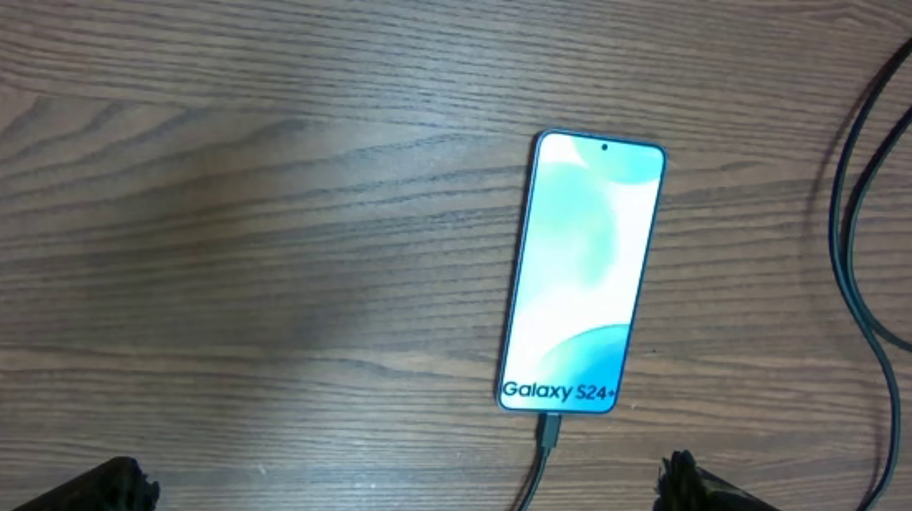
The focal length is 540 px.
left or right of the gripper, the phone @ x=595, y=187?
Answer:
Right
how far forward along the gripper's axis is the phone @ x=595, y=187 relative to the finger tips
(Unit: inches)
Answer:
9 inches
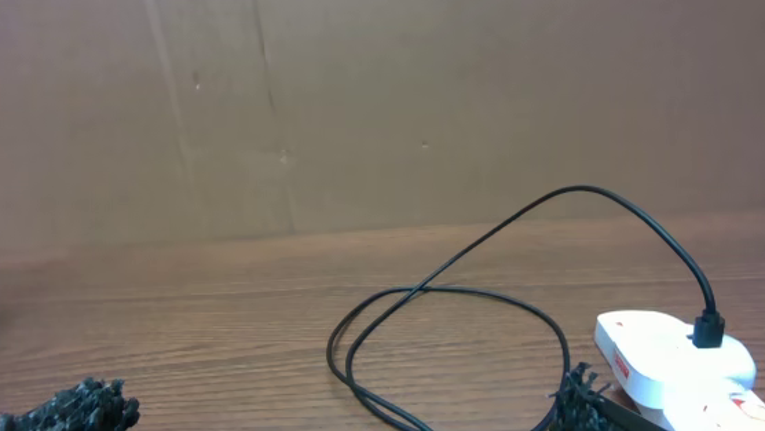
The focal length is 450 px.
left or right of the gripper, the white adapter @ x=685, y=383?
Answer:
Right
how far forward along the gripper's axis is the white adapter @ x=685, y=383 relative to the finger tips
(Unit: inches)
Answer:
5 inches
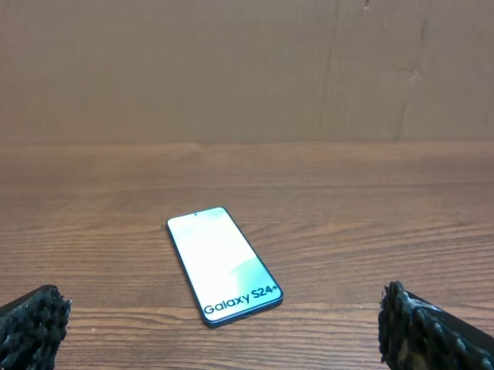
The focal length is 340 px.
how far forward along the gripper's axis is the phone @ x=237, y=289 relative to the finger tips
(Unit: inches)
Answer:
6 inches
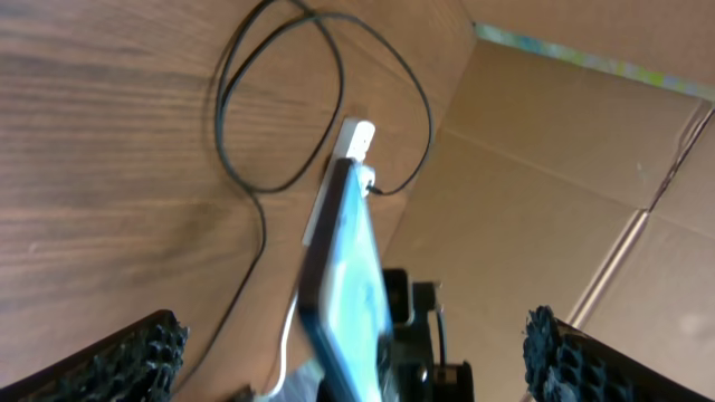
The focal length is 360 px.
how far forward along the gripper's axis is the white adapter @ x=355, y=134 relative to the finger tips
(Unit: inches)
Answer:
17 inches
